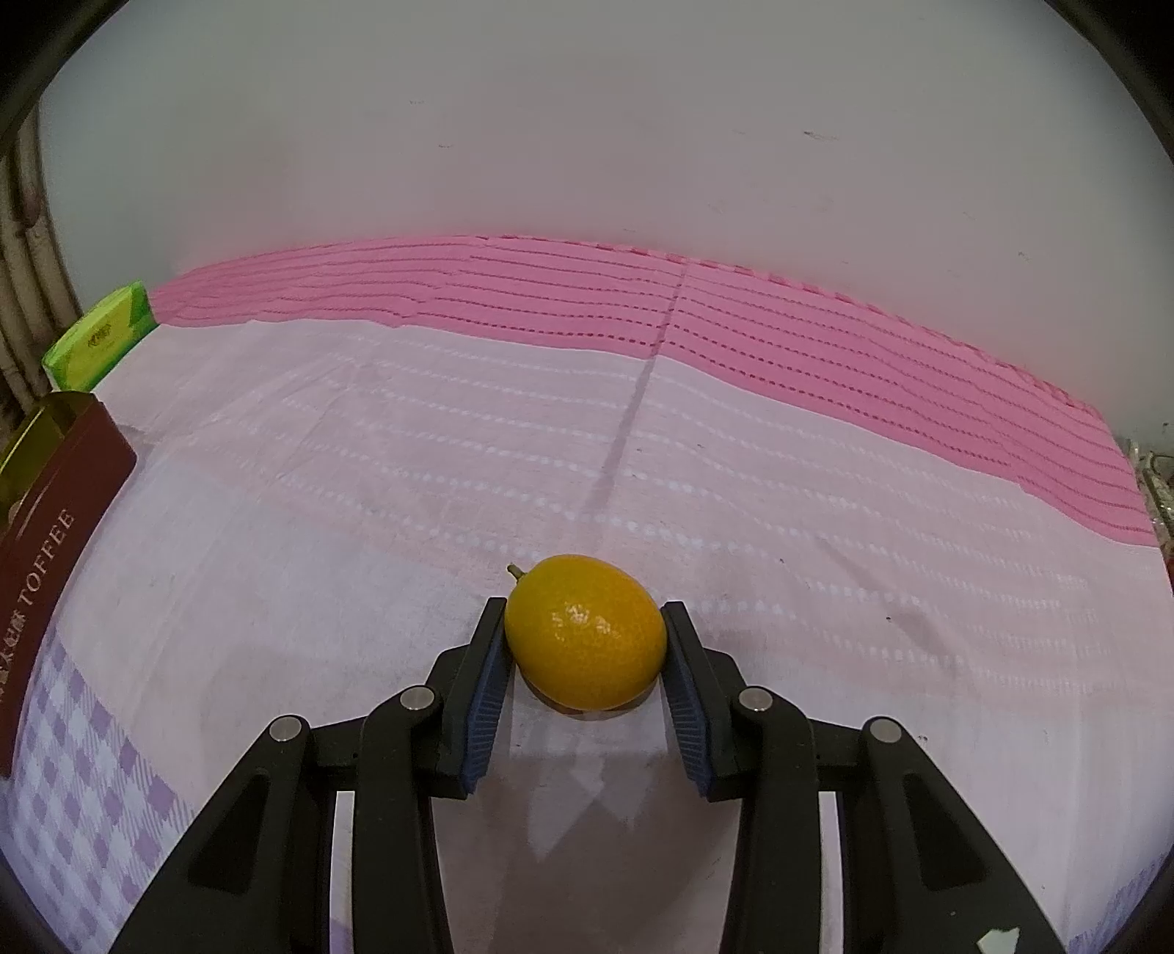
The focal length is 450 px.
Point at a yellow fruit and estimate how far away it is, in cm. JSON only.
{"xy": [585, 630], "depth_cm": 9.5}
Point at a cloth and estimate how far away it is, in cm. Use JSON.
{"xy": [902, 528], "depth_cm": 14.8}
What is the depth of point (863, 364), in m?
0.219
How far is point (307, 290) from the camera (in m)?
0.275
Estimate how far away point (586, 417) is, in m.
0.178
